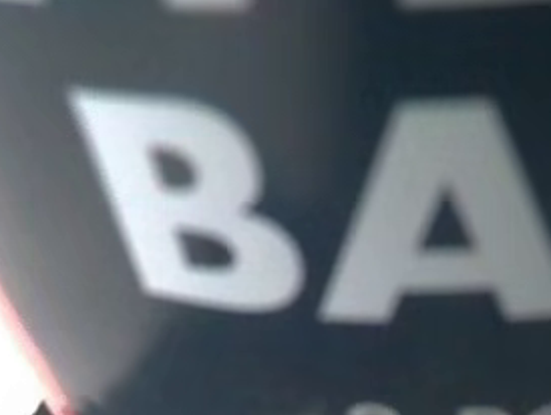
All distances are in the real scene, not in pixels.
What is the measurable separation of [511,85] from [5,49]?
0.079 feet

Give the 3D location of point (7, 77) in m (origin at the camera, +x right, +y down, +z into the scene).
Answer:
(-0.013, -0.006, 0.041)

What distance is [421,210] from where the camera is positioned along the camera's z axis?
37 millimetres

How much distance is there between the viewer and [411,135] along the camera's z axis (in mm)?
35

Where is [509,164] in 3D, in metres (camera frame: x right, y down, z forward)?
(0.011, -0.002, 0.035)

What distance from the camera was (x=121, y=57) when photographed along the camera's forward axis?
0.037m

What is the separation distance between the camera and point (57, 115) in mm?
41

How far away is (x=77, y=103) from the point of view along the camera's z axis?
4.0 cm

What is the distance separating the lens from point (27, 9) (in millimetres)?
38

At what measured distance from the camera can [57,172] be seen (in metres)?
0.044

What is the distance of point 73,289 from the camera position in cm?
4.9

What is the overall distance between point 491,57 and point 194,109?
0.014 meters

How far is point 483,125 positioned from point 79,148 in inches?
0.79

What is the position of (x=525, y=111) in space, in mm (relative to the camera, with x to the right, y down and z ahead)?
(11, -4, 34)

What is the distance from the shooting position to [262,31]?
3.5 centimetres
